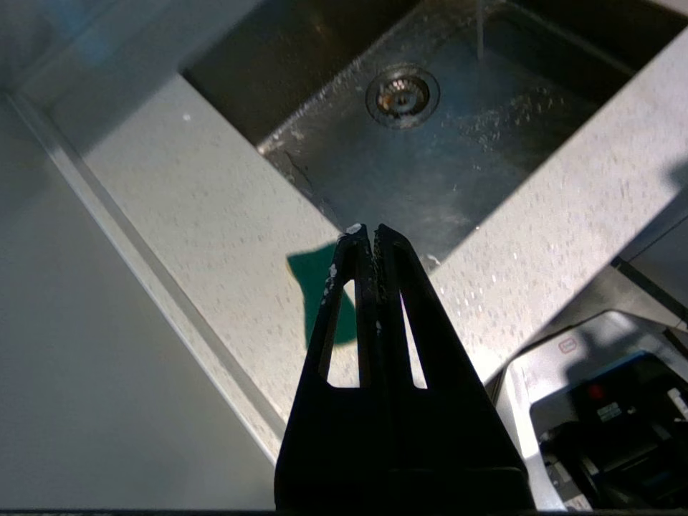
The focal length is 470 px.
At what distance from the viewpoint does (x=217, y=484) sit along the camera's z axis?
0.27 meters

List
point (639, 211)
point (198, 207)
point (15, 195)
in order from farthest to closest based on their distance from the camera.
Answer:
point (198, 207)
point (639, 211)
point (15, 195)

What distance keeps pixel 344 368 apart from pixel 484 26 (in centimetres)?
65.3

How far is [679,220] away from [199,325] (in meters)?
0.95

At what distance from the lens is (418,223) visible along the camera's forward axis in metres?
0.69

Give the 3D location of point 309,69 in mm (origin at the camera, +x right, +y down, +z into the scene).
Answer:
(-56, -300, 743)

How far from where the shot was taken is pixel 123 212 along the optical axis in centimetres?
51.1

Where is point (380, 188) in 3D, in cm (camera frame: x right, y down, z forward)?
(5.4, -10.7, 71.6)

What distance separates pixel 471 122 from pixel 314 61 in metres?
0.26

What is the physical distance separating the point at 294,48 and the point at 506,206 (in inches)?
17.12

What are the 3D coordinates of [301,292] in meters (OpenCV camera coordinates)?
(-0.041, 0.032, 0.440)

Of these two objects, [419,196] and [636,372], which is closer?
[419,196]

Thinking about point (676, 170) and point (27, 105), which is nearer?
point (676, 170)

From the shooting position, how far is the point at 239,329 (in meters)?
0.44

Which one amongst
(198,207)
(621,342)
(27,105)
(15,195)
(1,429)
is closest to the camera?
(1,429)

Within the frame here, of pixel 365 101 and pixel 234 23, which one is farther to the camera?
pixel 365 101

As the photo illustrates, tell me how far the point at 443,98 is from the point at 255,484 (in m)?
0.64

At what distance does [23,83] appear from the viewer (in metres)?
0.58

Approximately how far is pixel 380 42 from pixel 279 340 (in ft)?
1.91

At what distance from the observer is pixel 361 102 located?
774 millimetres

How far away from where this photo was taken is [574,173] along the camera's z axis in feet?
1.43

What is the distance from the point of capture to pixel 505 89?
2.396 feet

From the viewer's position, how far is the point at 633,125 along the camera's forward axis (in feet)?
1.45
